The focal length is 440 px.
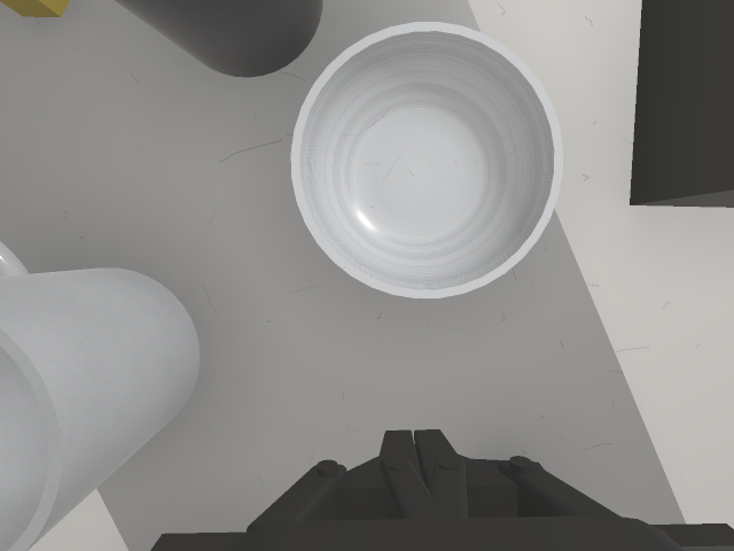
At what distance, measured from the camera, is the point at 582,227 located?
18.2 centimetres

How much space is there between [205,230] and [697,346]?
0.685 feet

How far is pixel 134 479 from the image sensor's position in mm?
187

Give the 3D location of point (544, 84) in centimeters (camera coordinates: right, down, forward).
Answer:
(7.1, -7.7, 17.8)

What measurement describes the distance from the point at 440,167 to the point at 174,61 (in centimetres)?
11.3

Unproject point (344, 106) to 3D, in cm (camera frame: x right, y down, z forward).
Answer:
(-0.8, -6.2, 16.3)

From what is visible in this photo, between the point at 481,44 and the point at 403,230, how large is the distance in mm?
70

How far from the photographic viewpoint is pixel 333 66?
0.147m

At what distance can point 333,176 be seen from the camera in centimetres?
16.9

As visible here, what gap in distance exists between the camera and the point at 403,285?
0.509 ft

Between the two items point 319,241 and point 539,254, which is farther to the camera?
point 539,254

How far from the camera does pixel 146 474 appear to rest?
7.35 inches

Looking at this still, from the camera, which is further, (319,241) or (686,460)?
(686,460)

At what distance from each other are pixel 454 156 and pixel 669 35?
0.085 metres

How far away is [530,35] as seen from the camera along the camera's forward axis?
17.7cm

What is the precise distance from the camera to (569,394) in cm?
18.6
